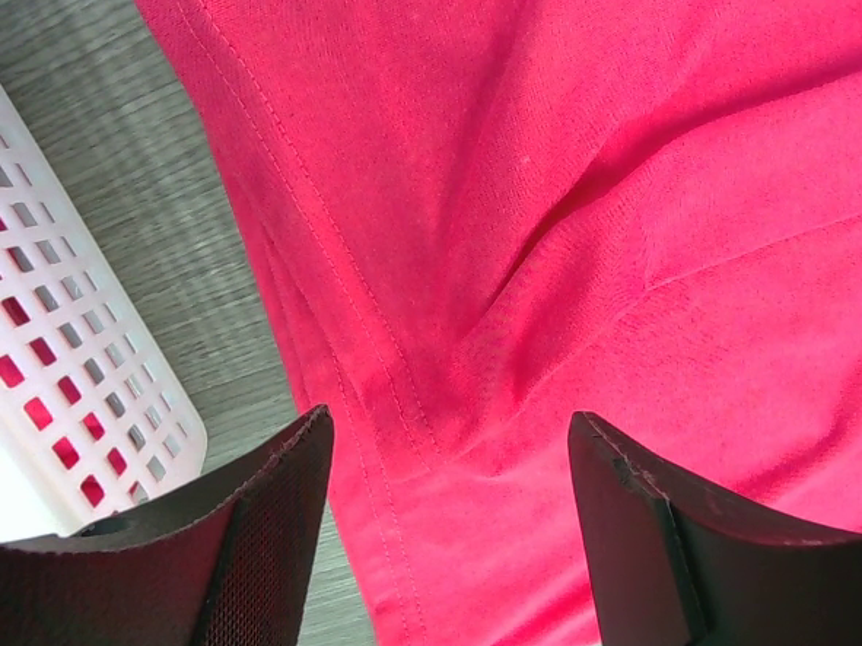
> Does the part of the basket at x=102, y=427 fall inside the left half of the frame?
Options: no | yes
yes
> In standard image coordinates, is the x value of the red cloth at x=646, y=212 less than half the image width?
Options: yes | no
no
